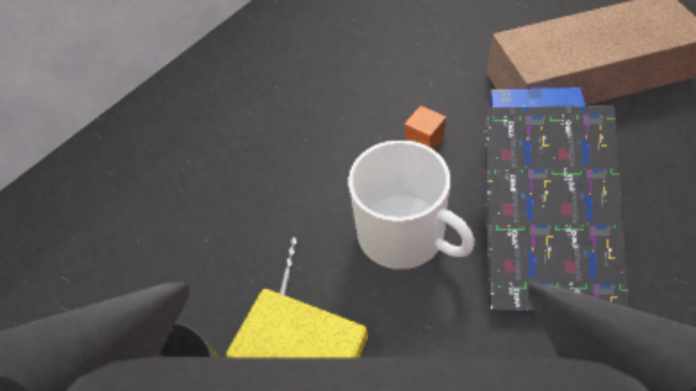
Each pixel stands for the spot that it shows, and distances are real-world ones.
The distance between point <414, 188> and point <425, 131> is 72 millimeters.
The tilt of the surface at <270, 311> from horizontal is 0 degrees.
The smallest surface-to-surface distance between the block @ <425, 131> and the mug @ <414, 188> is 62 millimeters.
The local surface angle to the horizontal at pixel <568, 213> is 24 degrees.
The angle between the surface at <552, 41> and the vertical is 90 degrees.
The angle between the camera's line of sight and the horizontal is 53 degrees.
